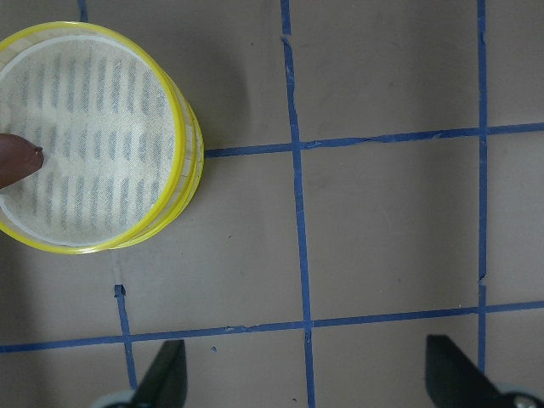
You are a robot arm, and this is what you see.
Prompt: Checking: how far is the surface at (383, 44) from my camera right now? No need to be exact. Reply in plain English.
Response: From the look of it, the surface at (383, 44) is 0.48 meters from the camera.

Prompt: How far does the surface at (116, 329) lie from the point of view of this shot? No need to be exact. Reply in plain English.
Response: The camera is separated from the surface at (116, 329) by 0.53 meters.

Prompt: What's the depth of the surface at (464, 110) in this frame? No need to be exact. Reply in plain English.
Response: The depth at the surface at (464, 110) is 0.49 meters.

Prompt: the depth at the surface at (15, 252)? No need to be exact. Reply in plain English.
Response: The surface at (15, 252) lies at roughly 0.52 meters from the camera.

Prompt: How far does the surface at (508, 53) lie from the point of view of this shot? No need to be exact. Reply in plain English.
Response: The distance from the camera to the surface at (508, 53) comes out to 0.49 meters.

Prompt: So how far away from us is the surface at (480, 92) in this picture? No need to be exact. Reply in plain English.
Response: From where the picture was taken, the surface at (480, 92) is about 0.49 meters away.

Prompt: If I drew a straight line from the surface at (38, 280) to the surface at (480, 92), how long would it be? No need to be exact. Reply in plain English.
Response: The 3D distance between the surface at (38, 280) and the surface at (480, 92) comes to 0.62 meters.

